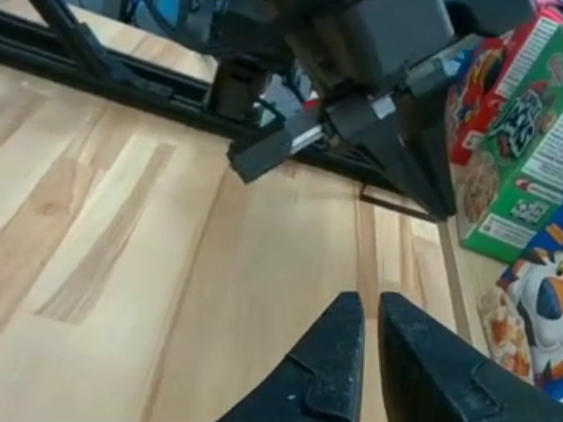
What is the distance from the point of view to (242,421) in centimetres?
5.8

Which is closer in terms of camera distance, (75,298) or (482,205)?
(482,205)

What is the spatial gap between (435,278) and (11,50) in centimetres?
49.0

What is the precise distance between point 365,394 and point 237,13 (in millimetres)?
358

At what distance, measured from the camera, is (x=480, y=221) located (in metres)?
0.292

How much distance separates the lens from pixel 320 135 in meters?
0.287

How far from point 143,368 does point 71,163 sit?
0.219 m

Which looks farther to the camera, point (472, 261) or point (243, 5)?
point (243, 5)

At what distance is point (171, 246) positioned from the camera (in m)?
0.440

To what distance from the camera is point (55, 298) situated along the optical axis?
0.372m

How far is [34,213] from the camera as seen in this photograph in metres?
0.426

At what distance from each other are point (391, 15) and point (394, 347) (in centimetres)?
16.9

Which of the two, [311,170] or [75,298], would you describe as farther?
[311,170]

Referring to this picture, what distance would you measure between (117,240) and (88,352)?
106mm

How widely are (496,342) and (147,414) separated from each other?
0.215 m

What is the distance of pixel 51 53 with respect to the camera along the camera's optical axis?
1.898 ft

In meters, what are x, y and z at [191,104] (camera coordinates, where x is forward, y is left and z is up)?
(0.577, 0.096, 0.114)

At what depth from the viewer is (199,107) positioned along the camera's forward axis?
58.2 centimetres

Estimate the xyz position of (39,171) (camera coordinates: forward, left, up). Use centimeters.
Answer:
(46.1, 20.4, 3.3)

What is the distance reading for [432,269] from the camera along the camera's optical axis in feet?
1.702

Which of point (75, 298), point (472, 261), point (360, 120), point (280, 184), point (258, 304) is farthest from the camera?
point (280, 184)

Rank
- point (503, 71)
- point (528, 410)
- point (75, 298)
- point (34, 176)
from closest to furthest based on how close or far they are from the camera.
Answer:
1. point (528, 410)
2. point (503, 71)
3. point (75, 298)
4. point (34, 176)

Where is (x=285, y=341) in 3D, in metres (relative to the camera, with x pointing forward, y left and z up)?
(0.399, -0.004, -0.101)
